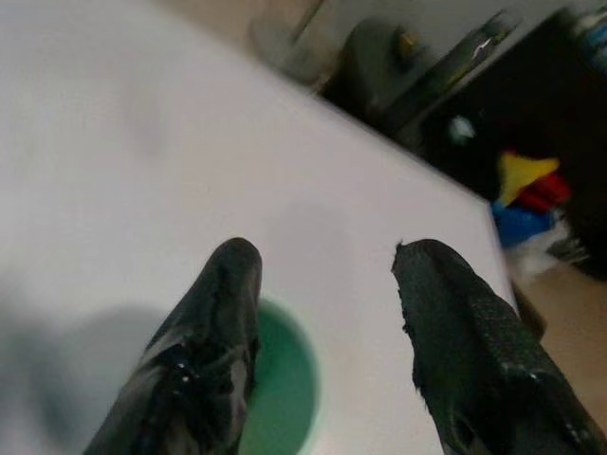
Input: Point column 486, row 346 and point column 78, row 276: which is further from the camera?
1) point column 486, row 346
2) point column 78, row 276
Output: 2
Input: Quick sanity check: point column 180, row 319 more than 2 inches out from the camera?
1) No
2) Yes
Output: 2
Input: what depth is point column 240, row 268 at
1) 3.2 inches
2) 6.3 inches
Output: 1
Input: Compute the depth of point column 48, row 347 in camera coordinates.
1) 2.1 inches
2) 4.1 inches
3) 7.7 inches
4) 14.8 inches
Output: 3
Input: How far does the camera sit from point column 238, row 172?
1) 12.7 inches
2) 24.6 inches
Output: 1
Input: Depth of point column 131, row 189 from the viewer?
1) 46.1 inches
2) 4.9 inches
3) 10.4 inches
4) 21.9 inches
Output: 3
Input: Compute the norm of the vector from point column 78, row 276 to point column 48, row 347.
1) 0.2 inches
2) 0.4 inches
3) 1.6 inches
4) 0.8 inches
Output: 3
